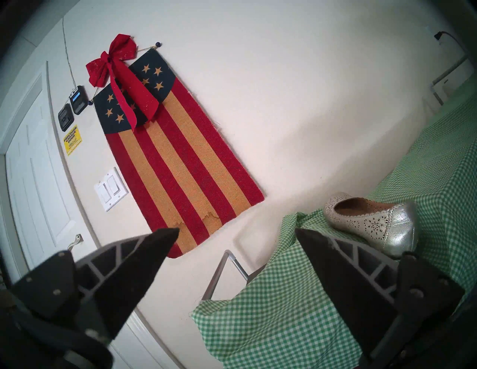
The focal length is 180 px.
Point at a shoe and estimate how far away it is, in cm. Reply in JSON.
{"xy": [388, 226], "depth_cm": 19.8}
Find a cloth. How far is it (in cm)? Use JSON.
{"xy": [282, 322], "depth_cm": 17.8}
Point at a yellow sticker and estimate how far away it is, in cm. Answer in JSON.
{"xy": [72, 140], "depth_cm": 64.4}
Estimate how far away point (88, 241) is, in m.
0.576
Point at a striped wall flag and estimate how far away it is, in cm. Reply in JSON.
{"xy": [184, 177], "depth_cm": 55.1}
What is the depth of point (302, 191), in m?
0.505
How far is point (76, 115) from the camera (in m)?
0.655
